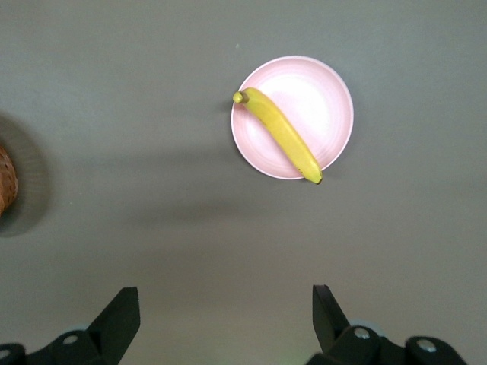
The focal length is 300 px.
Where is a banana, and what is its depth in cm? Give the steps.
Location: (256, 102)
Endpoints: (243, 90), (322, 176)
Apparent size = √((322 - 243)² + (176 - 90)²) = 117 px
True size ≈ 18.7 cm
Depth = focal length · true size / apparent size = 300 · 18.7 / 117 = 47.9 cm
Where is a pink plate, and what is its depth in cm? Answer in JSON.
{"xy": [310, 93], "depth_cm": 48.5}
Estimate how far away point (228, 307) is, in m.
0.60
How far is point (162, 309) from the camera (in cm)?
60.9
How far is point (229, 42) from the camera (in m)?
0.48
